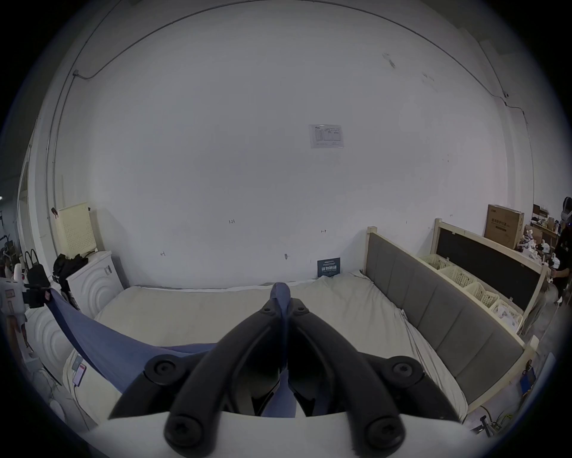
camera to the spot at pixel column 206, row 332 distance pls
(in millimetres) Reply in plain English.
The spot at pixel column 206, row 332 appears at a camera distance of 692 mm.
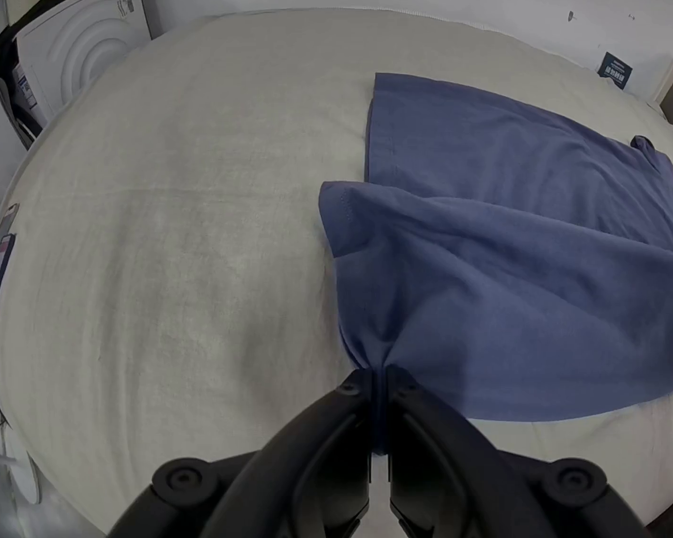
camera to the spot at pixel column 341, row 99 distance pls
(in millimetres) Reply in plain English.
The spot at pixel column 341, row 99 appears at a camera distance of 237 mm.
